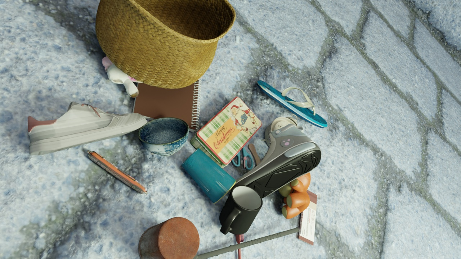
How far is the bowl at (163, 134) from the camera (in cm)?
76.3
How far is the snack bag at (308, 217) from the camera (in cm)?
95.9
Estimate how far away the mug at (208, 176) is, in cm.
79.4
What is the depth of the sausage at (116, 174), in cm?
70.1
